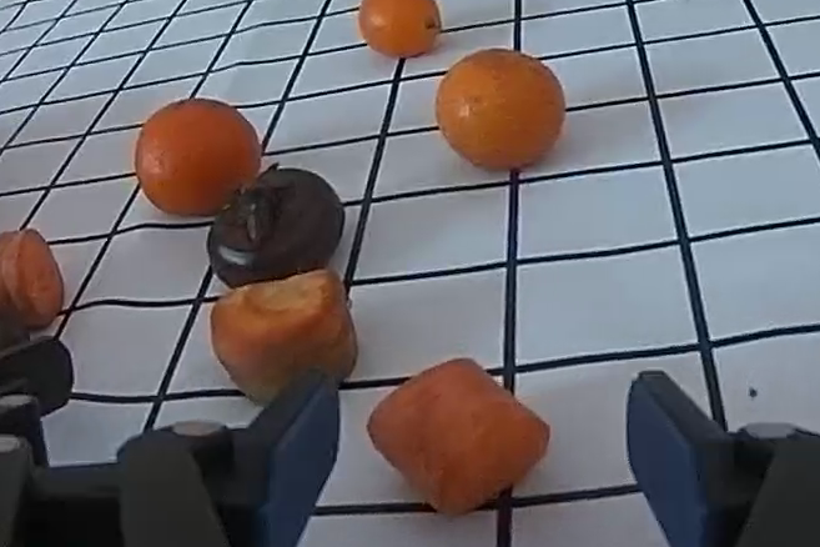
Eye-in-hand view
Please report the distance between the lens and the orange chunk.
Approx. 17.5 cm
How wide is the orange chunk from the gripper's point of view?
Approx. 3.1 cm
